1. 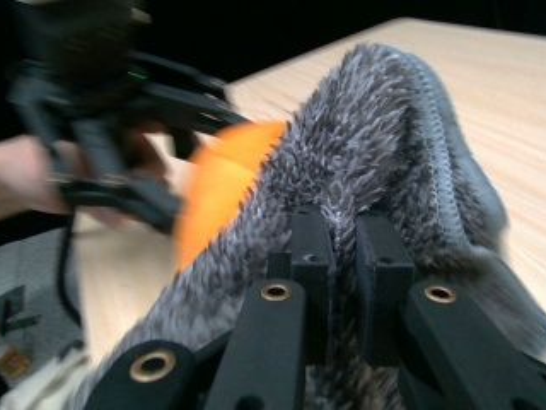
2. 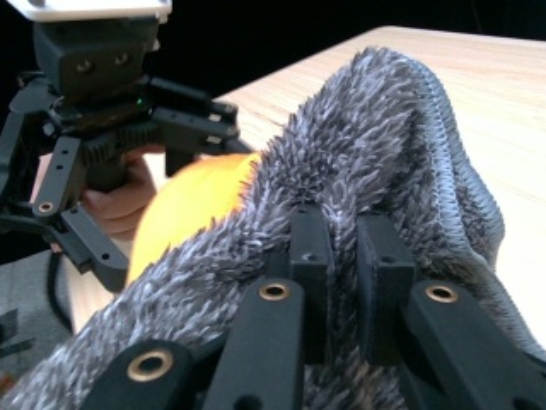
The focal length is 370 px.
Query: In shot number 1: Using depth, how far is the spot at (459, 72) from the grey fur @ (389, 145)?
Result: 0.428 meters
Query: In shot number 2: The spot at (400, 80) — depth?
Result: 0.090 meters
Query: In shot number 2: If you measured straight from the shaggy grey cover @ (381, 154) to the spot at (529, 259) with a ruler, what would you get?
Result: 0.187 meters
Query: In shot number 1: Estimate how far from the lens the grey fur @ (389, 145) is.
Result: 0.088 meters
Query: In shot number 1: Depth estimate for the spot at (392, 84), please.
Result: 0.088 meters
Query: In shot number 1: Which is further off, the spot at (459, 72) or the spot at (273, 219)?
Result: the spot at (459, 72)
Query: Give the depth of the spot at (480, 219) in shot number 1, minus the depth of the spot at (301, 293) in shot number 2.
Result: 0.024 meters
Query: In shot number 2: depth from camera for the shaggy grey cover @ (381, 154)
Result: 0.089 meters
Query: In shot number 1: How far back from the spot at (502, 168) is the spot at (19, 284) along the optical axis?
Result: 1.138 meters
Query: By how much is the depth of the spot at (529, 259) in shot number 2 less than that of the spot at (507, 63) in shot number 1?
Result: 0.213 meters
